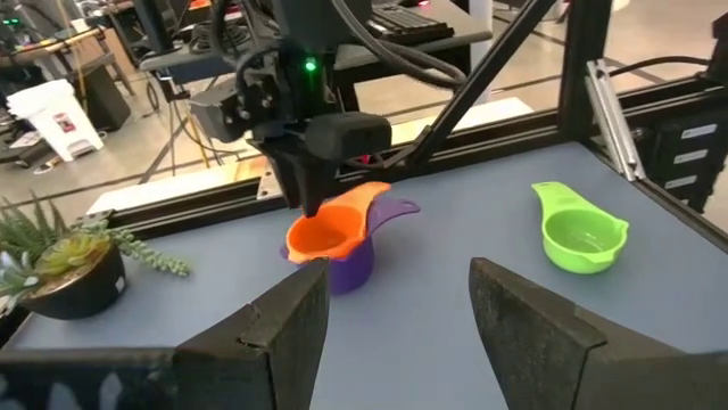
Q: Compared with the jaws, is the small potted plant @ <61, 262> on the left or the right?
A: That's left.
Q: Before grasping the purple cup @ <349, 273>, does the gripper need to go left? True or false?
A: True.
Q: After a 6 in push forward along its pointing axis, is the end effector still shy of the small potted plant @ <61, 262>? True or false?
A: True.
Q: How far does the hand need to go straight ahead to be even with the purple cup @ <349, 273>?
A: About 21.1 cm.
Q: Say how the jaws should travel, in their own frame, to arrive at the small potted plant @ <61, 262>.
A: Move 32.1 cm to the left, 12.2 cm down and 23.1 cm forward.
